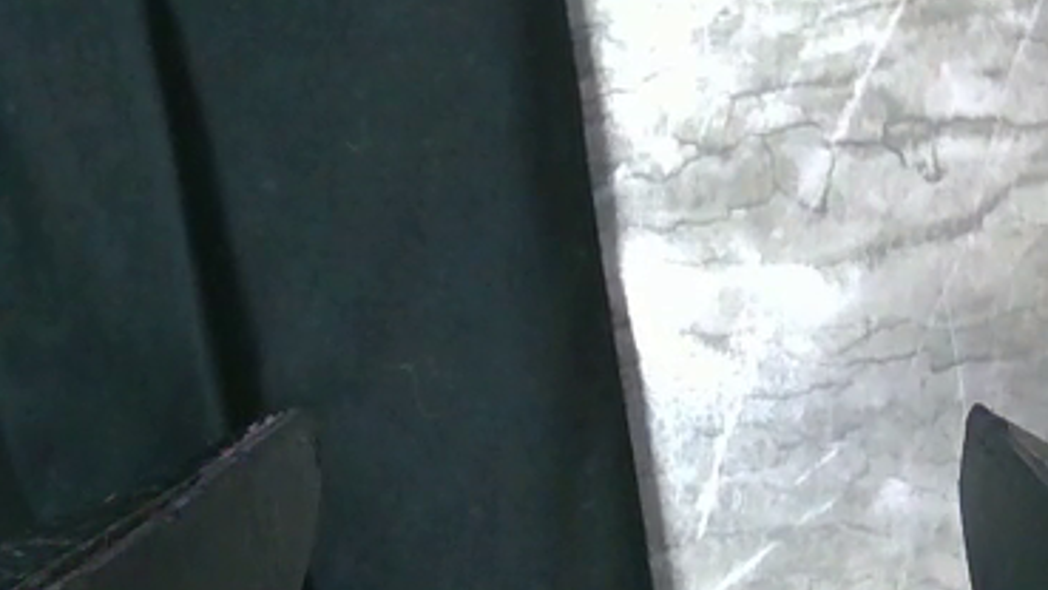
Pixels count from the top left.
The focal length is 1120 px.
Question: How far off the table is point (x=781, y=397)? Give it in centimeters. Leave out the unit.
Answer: 0

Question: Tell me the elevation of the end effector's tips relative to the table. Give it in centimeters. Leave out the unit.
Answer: 7

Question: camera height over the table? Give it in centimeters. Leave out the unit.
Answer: 20

